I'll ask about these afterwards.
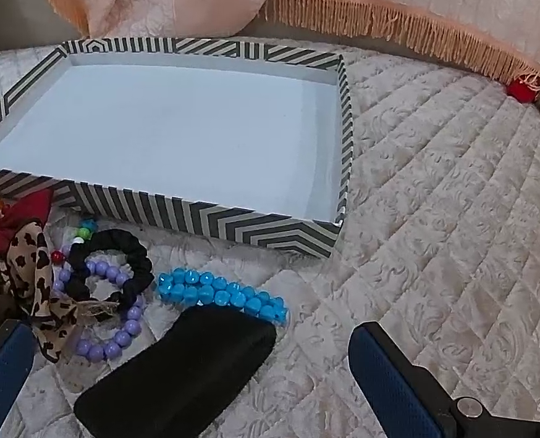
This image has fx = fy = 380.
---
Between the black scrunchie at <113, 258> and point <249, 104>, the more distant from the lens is point <249, 104>.
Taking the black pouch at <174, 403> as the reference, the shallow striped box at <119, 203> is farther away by 0.075m.
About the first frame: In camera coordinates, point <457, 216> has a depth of 0.298m.
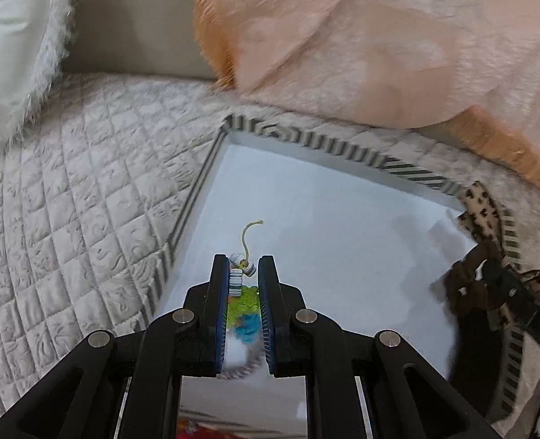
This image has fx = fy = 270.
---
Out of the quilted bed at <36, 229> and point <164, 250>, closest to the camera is point <164, 250>.
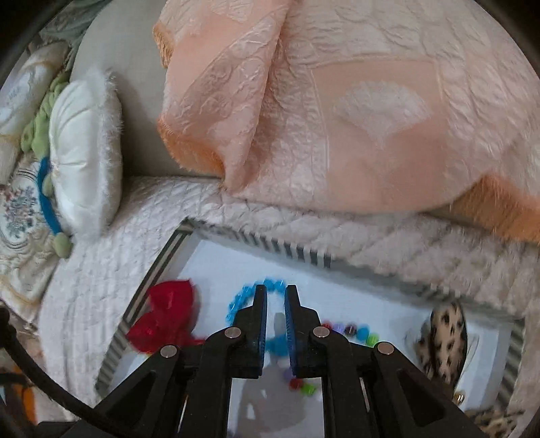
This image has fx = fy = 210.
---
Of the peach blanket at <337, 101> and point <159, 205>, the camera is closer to the peach blanket at <337, 101>.
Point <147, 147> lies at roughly 0.330m from the camera.
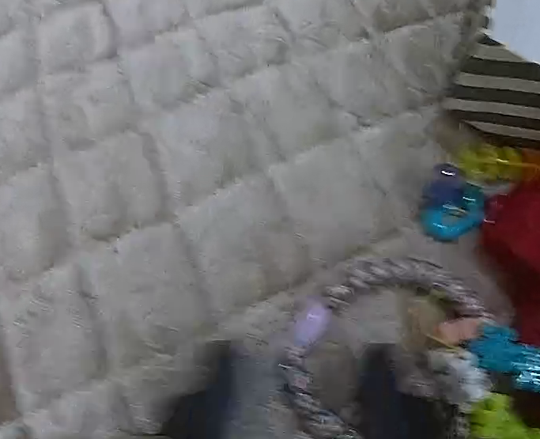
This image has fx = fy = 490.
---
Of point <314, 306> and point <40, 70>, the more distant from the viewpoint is point <40, 70>.
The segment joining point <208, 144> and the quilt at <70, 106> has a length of 0.052m.
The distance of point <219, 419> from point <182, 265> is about 0.049m.
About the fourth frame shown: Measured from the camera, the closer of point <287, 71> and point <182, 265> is point <182, 265>.
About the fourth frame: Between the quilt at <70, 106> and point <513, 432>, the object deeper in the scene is the quilt at <70, 106>.
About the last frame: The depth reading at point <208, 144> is 0.149m.
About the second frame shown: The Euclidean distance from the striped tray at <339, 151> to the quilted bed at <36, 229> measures 0.290m.
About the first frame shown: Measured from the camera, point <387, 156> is 0.319m away.
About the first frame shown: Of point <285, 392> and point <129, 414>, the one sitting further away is point <285, 392>.
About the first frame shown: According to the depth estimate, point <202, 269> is 0.227m from the camera.
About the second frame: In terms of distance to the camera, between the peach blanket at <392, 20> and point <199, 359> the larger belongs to the peach blanket at <392, 20>.
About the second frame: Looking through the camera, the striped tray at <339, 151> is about 0.235m away.
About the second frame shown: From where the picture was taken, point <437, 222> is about 0.242m away.
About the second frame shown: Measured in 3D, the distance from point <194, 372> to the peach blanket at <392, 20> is 0.302m.
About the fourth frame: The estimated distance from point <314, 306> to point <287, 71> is 0.083m.
